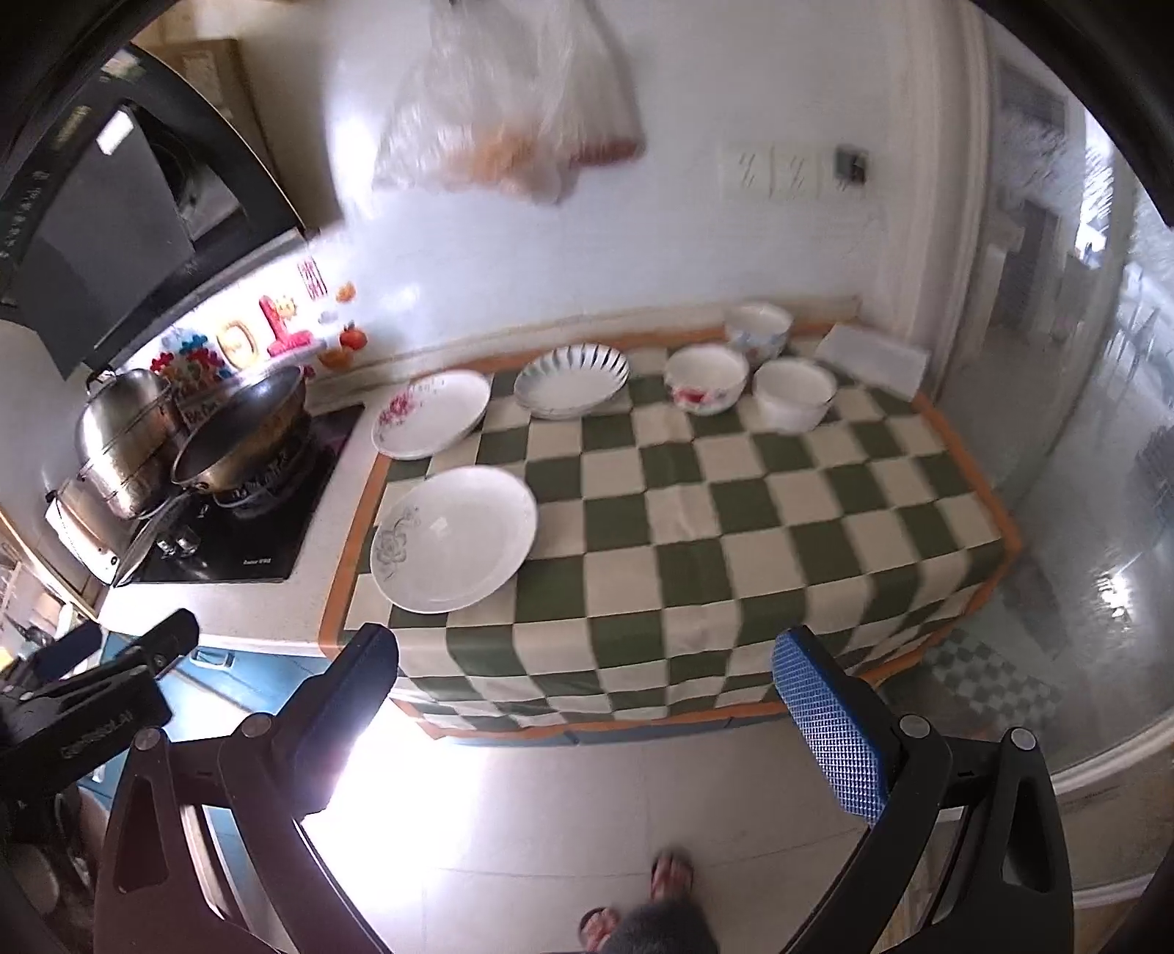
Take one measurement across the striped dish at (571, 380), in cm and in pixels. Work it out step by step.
Real span ≈ 17.8 cm
Edges: (521, 405), (624, 356)
Span in pixels = sqrt((624 - 521)^2 + (405 - 356)^2) = 114 px
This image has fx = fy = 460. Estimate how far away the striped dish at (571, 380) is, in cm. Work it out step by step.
Depth = focal length * real span / span in pixels = 460 * 17.8 / 114 = 71.8 cm
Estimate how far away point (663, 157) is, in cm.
54.2
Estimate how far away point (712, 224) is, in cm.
62.7
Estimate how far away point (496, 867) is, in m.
0.834
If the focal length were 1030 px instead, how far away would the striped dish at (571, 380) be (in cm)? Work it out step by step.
Depth = focal length * real span / span in pixels = 1030 * 17.8 / 114 = 160.8 cm
